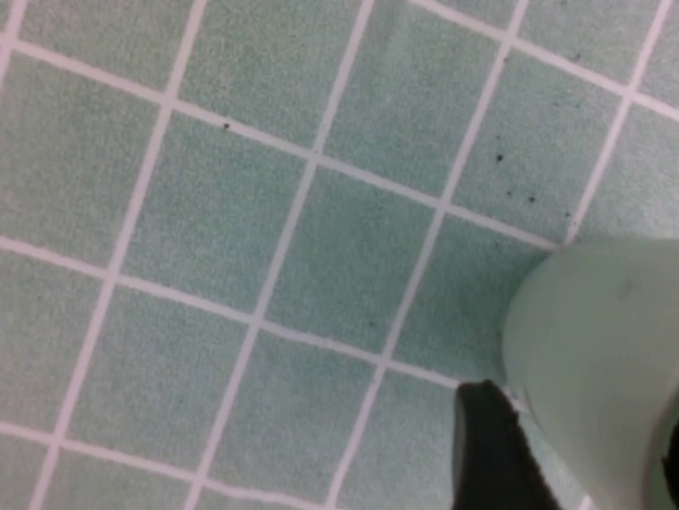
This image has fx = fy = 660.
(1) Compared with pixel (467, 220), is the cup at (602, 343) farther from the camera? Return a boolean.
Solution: False
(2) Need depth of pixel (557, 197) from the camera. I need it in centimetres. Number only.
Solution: 18.5
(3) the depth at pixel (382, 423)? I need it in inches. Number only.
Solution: 7.4
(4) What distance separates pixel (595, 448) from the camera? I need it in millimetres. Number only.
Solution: 127
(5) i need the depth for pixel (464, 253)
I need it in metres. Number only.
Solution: 0.183
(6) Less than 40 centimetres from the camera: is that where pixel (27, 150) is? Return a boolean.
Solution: True
